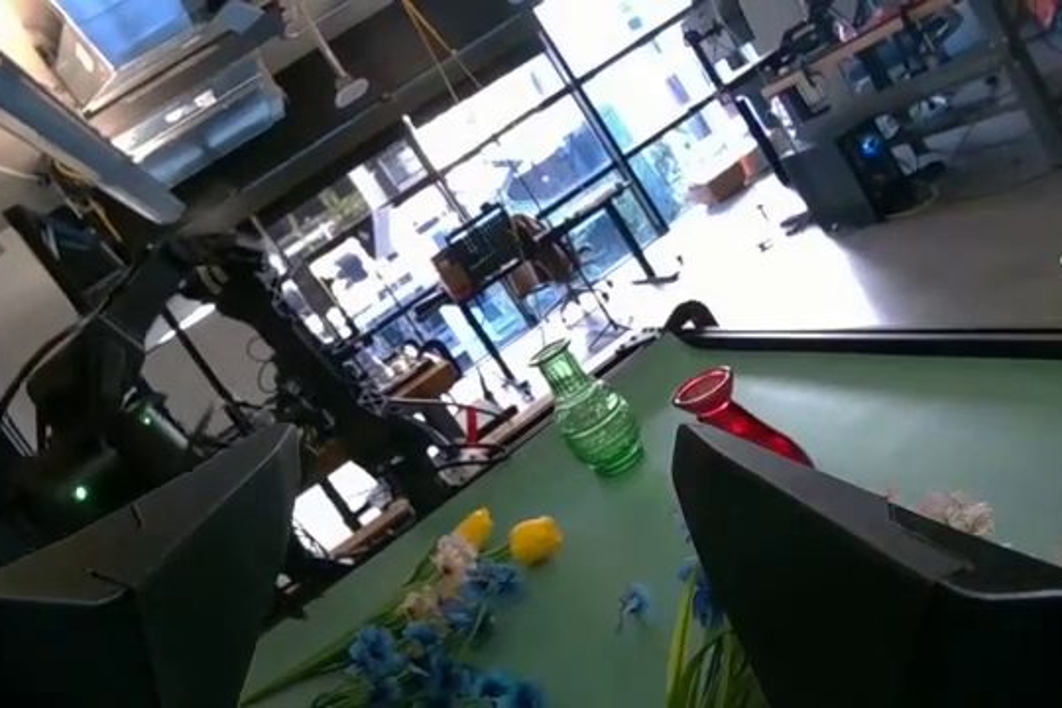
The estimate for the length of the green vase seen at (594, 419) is 137 millimeters.
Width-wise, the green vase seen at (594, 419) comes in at 64 millimeters.
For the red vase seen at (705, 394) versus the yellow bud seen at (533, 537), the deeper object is the yellow bud.
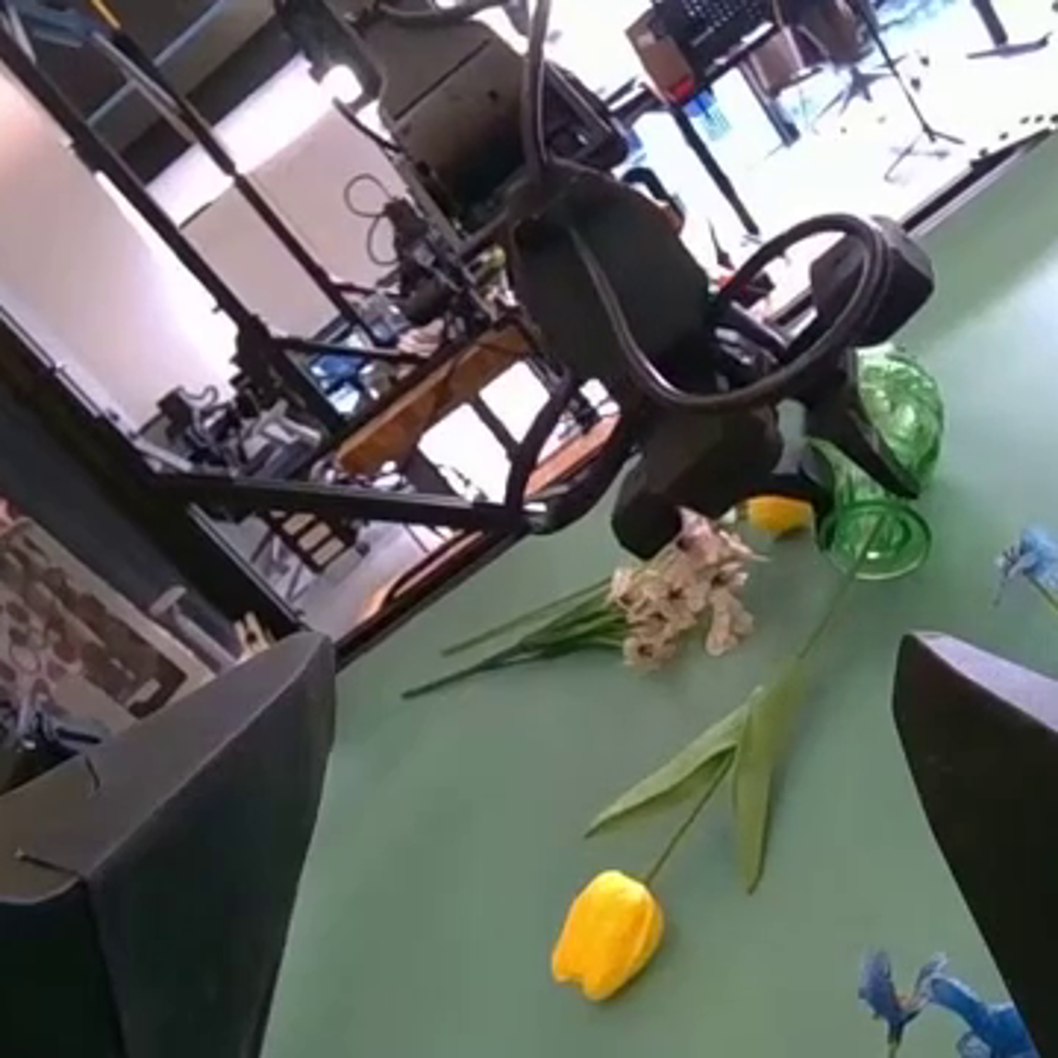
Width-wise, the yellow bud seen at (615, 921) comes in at 33 millimeters.
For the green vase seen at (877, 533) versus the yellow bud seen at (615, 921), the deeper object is the green vase.
